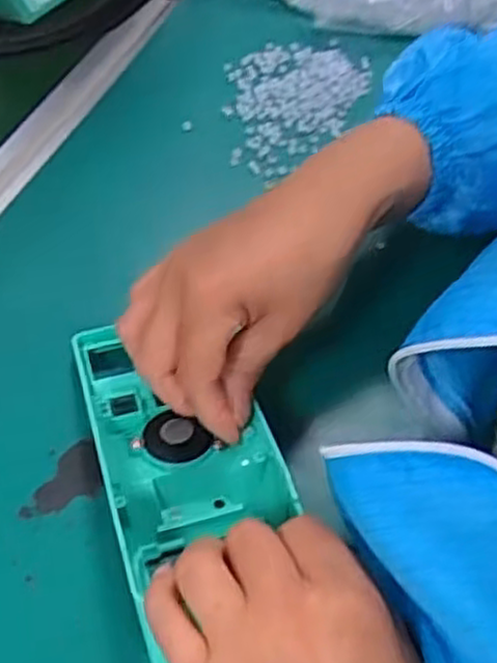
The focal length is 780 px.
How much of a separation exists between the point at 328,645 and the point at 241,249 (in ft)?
0.546

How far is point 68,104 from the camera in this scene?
543 mm

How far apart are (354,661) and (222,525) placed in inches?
4.76

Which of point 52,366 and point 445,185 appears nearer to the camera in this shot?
point 445,185

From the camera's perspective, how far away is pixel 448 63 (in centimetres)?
37.8

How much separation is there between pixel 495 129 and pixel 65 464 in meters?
0.261

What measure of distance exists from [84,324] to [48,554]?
0.449 feet

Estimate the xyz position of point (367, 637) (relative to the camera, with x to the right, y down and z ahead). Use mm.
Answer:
(42, 107, 270)

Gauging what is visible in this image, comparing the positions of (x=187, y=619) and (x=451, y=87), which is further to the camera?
(x=451, y=87)

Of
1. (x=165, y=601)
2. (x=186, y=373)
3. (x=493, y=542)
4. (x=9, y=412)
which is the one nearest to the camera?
(x=493, y=542)

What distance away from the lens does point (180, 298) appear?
13.33 inches

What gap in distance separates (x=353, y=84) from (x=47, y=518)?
35.3 centimetres

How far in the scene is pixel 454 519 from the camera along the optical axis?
10.62 inches

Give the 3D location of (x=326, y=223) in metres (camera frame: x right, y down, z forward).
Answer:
(0.034, -0.047, 0.356)

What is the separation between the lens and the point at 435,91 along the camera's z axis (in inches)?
14.79

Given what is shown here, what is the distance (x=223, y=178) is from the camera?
507mm

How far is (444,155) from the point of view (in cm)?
37.3

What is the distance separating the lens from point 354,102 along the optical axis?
54.3 centimetres

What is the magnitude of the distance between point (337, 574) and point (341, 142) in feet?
0.666

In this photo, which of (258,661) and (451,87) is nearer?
(258,661)

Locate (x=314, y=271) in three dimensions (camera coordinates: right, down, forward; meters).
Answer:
(0.029, -0.026, 0.355)

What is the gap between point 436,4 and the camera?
562mm

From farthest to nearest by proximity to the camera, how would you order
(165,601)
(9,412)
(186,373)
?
(9,412), (186,373), (165,601)
